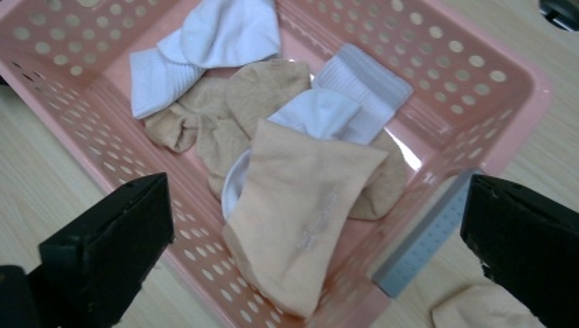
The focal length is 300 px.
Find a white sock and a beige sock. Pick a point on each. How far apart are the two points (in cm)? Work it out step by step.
White sock: pixel (352, 74), depth ≈ 24.3 cm
Beige sock: pixel (307, 172), depth ≈ 19.5 cm
Difference in the image plane ≈ 8.9 cm
Depth difference = 24.3 - 19.5 = 4.8 cm
Total distance = √(difference in the image plane² + depth difference²) = √(8.9² + 4.8²) = 10.1 cm
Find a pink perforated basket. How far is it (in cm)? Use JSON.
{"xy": [464, 122], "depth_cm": 21.9}
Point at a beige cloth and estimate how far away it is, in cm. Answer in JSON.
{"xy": [484, 306], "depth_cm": 21.3}
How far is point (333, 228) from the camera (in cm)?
19.8
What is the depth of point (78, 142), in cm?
17.5
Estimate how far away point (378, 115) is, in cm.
23.7
